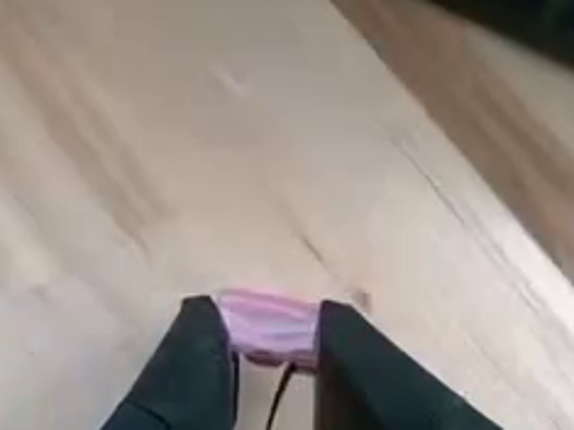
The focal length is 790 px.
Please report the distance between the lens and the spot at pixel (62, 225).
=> 11.8 cm
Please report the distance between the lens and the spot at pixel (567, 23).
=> 13.6 cm
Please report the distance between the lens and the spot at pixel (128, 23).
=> 13.3 cm
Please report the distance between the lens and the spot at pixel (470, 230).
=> 12.6 cm
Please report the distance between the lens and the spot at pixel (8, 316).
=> 11.1 cm
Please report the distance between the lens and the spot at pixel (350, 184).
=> 12.6 cm
